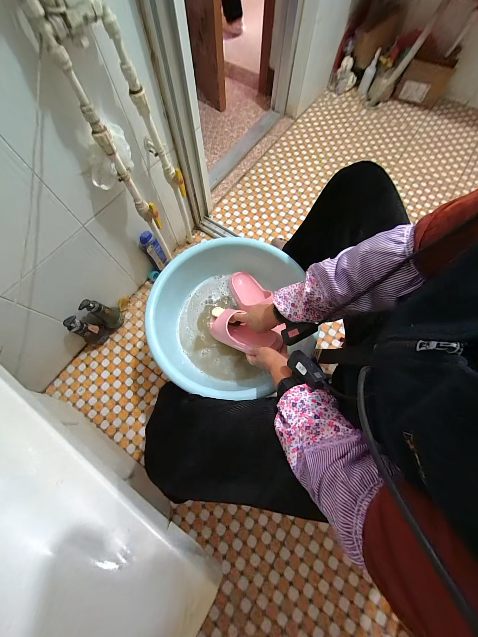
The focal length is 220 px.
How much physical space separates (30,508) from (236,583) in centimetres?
64.8

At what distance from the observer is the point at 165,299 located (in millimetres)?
680

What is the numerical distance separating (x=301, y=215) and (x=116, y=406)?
1.079 metres

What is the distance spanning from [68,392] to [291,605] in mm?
927

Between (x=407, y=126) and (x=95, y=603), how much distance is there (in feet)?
5.975

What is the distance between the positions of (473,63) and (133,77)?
1464 millimetres

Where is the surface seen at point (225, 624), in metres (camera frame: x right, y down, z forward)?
(-0.037, 0.814, 0.573)

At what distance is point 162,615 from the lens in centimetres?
26.6

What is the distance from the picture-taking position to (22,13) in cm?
30.2

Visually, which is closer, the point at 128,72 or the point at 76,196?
the point at 128,72

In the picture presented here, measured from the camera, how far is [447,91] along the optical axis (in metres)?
1.010

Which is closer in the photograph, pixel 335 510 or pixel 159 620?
pixel 335 510

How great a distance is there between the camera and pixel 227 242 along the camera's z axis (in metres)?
0.610

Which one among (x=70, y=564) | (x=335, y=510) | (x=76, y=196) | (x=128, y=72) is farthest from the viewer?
(x=76, y=196)

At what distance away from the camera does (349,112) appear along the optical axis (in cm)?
111.4

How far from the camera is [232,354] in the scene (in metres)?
0.638

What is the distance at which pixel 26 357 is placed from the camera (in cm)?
68.4

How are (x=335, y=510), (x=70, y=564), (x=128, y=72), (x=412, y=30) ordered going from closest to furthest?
(x=335, y=510) → (x=70, y=564) → (x=128, y=72) → (x=412, y=30)

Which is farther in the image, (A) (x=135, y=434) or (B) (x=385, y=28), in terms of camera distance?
(B) (x=385, y=28)

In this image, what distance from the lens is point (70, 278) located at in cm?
71.9

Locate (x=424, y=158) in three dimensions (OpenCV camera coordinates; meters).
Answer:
(0.872, -0.755, 1.015)

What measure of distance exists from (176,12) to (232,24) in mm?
1123

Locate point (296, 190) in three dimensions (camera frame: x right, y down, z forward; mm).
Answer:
(272, -611, 1028)
